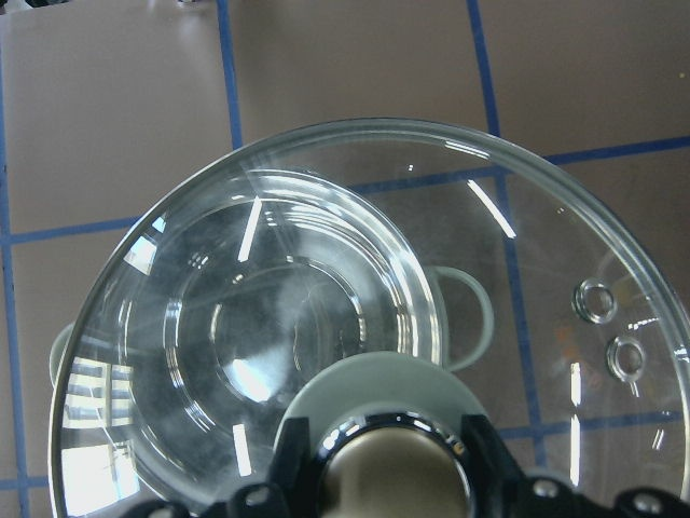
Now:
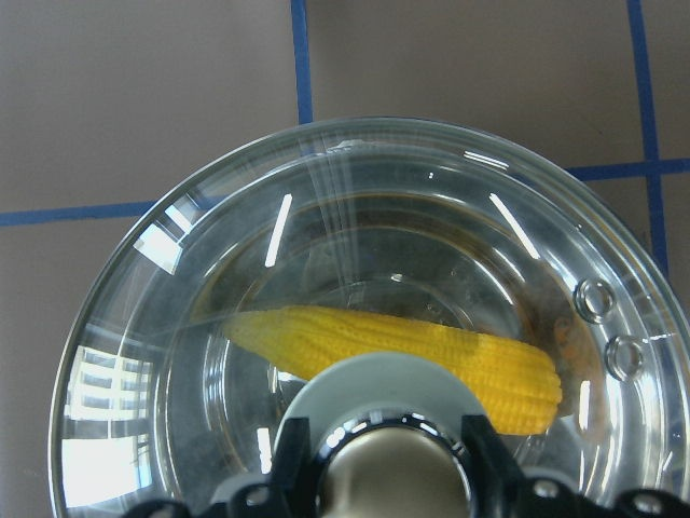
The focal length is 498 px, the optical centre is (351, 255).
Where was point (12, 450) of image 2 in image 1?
[41, 430]
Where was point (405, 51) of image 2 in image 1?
[325, 101]
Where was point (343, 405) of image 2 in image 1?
moved
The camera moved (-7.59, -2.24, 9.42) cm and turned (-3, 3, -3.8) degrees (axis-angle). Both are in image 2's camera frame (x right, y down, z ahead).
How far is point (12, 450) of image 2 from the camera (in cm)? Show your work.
Match in image 1: (41, 430)
Lens distortion: small
Corrected for the turn = (41, 430) rotated by (3, -3, 3.8) degrees = (-1, 385)
Disparity in y = 385 − 450 = -65 px
Pixels from centre = 385 − 255 = 130 px
Depth = (focal length × move down − pixels from centre × move ahead) / disparity = (498 × (-2.24) − 130 × 9.42) / (-65) = (-1115.52 − 1224.6) / (-65) = -2340.12 / (-65) = 36.0 cm
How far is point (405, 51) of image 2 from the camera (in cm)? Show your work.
Match in image 1: (325, 101)
Lens distortion: small
Corrected for the turn = (325, 101) rotated by (3, -3, 3.8) degrees = (309, 69)
Disparity in x = 309 − 405 = -96 px
Pixels from centre = 309 − 351 = -42 px
Depth = (focal length × move right − pixels from centre × move ahead) / disparity = (498 × (-7.59) − (-42) × 9.42) / (-96) = (-3779.82 − (-395.64)) / (-96) = -3384.18 / (-96) = 35.3 cm
